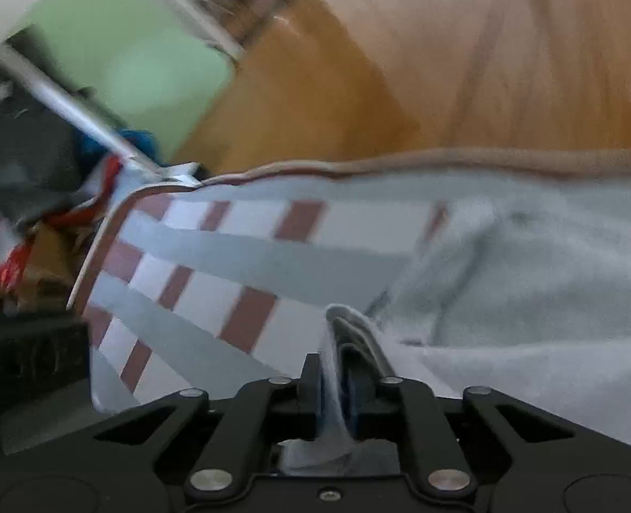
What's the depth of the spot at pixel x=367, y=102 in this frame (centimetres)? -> I'd estimate 52.3 centimetres.
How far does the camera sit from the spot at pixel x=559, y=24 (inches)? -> The depth is 14.1 inches.
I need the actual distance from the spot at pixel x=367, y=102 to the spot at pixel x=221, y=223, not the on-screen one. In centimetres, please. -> I get 27.7 centimetres.
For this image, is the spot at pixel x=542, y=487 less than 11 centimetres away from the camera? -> yes
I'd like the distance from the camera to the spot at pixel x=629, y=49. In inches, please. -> Roughly 10.8 inches from the viewpoint.
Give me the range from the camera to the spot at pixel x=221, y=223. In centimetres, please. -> Approximately 59.1 centimetres.
